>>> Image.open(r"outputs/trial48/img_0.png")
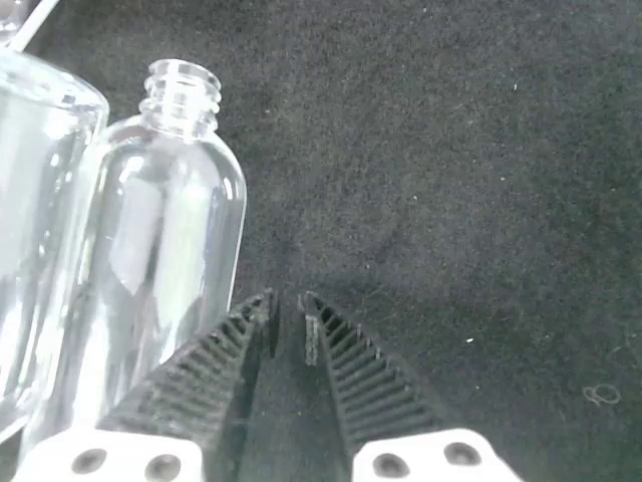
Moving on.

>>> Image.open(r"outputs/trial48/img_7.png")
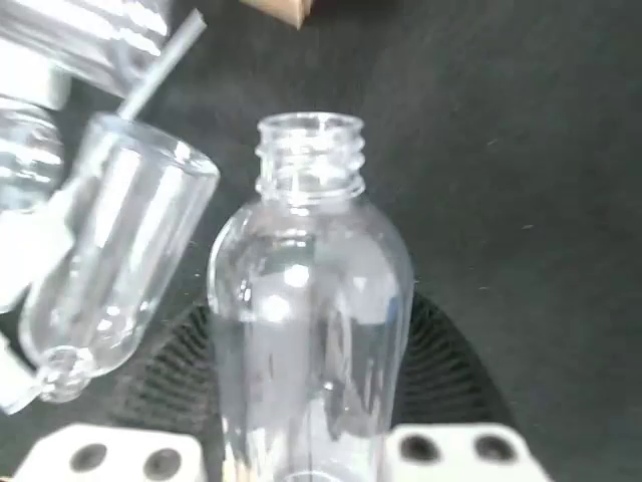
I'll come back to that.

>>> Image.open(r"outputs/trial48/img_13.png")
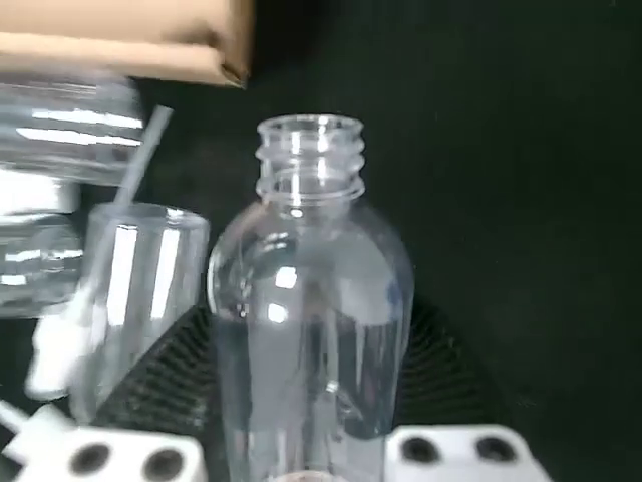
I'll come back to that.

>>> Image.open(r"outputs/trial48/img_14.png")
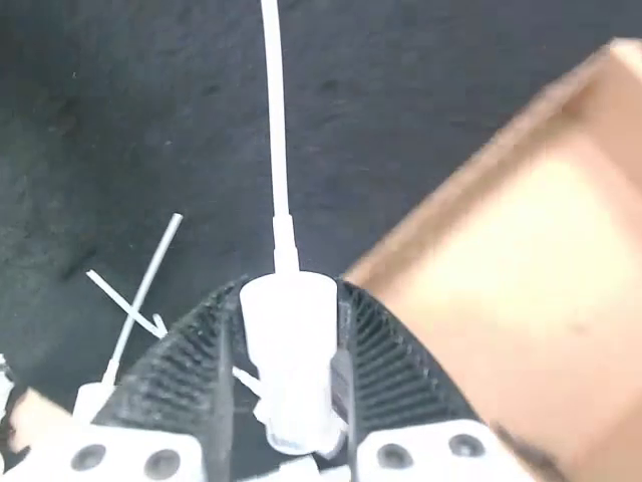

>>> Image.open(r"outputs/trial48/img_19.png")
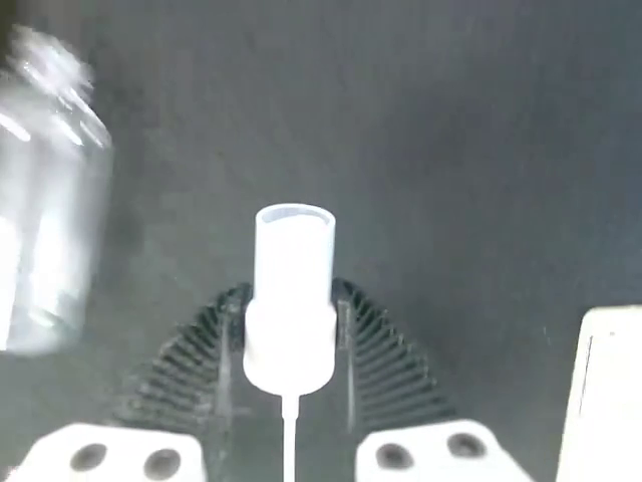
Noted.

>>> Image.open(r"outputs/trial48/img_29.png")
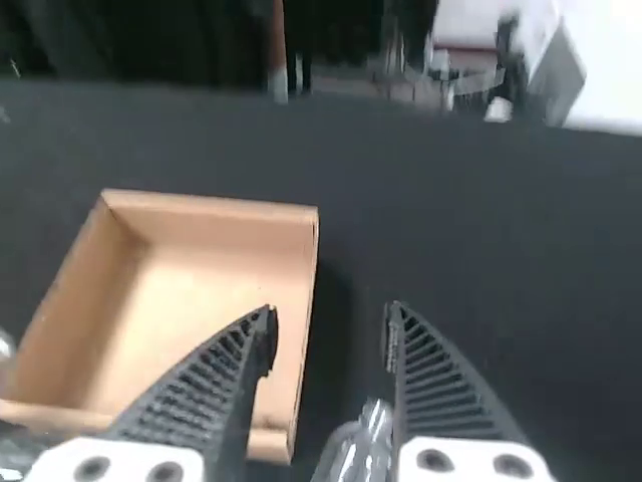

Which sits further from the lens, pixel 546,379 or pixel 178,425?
pixel 546,379

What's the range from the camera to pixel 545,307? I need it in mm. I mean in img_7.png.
192

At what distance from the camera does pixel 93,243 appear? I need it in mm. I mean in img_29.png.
303

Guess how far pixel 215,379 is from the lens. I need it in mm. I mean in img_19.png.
94

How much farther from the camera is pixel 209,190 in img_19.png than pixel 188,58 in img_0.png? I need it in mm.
60

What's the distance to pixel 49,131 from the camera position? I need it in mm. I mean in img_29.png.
408

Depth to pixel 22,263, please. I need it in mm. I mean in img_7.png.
169

